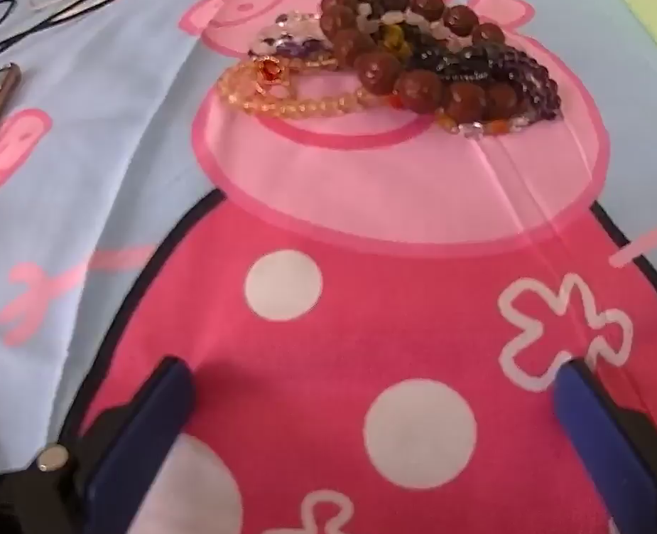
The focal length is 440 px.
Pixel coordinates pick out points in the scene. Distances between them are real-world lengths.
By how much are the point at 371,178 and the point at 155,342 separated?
0.285 ft

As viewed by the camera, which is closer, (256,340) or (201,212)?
(256,340)

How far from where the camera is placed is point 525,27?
205 mm

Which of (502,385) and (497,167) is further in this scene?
(497,167)

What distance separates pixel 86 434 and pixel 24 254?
9.8cm

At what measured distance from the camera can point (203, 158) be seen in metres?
0.156

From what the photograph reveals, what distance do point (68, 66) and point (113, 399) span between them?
210mm

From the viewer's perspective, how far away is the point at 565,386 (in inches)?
3.79

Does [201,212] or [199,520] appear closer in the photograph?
[199,520]

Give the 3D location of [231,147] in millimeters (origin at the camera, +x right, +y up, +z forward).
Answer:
(-37, 44, 158)

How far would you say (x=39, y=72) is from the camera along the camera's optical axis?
214 mm

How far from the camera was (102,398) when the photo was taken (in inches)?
4.32

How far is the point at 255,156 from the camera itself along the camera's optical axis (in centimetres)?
15.5

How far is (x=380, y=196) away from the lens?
0.141 meters

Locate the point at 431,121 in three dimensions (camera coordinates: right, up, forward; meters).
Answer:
(0.039, 0.056, 0.159)

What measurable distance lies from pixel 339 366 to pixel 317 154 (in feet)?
0.254

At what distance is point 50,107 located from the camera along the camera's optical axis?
188 millimetres
